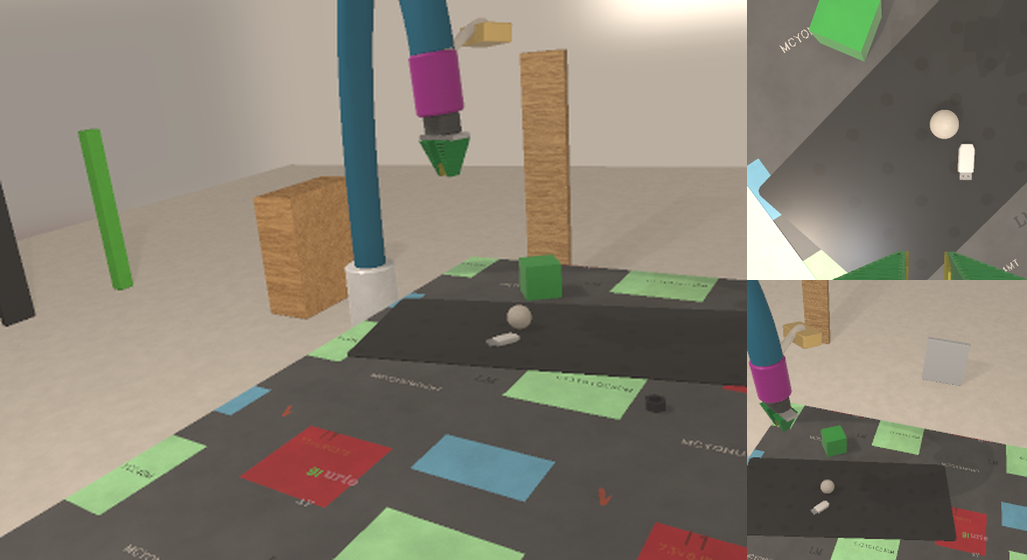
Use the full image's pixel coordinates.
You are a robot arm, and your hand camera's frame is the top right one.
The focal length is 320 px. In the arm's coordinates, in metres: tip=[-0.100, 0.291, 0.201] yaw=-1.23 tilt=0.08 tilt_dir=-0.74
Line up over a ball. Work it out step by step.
Ball: at (944, 123)
Going straight down, the gripper lands at: (904, 181)
Offset right in the picture ~ 0.040 m
Offset up in the picture ~ 0.069 m
Picture right, in the arm's axes = (cos(yaw), sin(yaw)) = (cos(-1.23), sin(-1.23)) = (0.334, -0.942)
Picture up, in the arm's axes = (-sin(yaw), cos(yaw)) = (0.942, 0.334)
Move = offset right * picture right + offset up * picture up = 0.040 * (0.334, -0.942) + 0.069 * (0.942, 0.334) = (0.078, -0.015) m
Target = tip + move = (-0.100, 0.291) + (0.078, -0.015) = (-0.022, 0.276) m
Length of the move = sqrt(0.078**2 + (-0.015)**2) = 0.079 m
Lined up before the move (within 0.02 m)? 0.079 >= 0.02, so no
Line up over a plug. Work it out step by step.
Plug: at (966, 161)
Going straight down, the gripper lands at: (904, 181)
Offset right in the picture ~ 0.072 m
Offset up in the picture ~ 0.026 m
Picture right, in the arm's axes = (cos(yaw), sin(yaw)) = (cos(-1.23), sin(-1.23)) = (0.334, -0.942)
Picture up, in the arm's axes = (-sin(yaw), cos(yaw)) = (0.942, 0.334)
Move = offset right * picture right + offset up * picture up = 0.072 * (0.334, -0.942) + 0.026 * (0.942, 0.334) = (0.049, -0.059) m
Target = tip + move = (-0.100, 0.291) + (0.049, -0.059) = (-0.051, 0.232) m
Length of the move = sqrt(0.049**2 + (-0.059)**2) = 0.077 m
Lined up before the move (within 0.02 m)? 0.077 >= 0.02, so no
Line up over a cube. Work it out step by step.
Cube: at (846, 18)
Going straight down, the gripper lands at: (904, 181)
Offset right in the picture ~ -0.059 m
Offset up in the picture ~ 0.166 m
Picture right, in the arm's axes = (cos(yaw), sin(yaw)) = (cos(-1.23), sin(-1.23)) = (0.334, -0.942)
Picture up, in the arm's axes = (-sin(yaw), cos(yaw)) = (0.942, 0.334)
Move = offset right * picture right + offset up * picture up = -0.059 * (0.334, -0.942) + 0.166 * (0.942, 0.334) = (0.137, 0.111) m
Target = tip + move = (-0.100, 0.291) + (0.137, 0.111) = (0.037, 0.402) m
Length of the move = sqrt(0.137**2 + 0.111**2) = 0.176 m
Lined up before the move (within 0.02 m)? 0.176 >= 0.02, so no
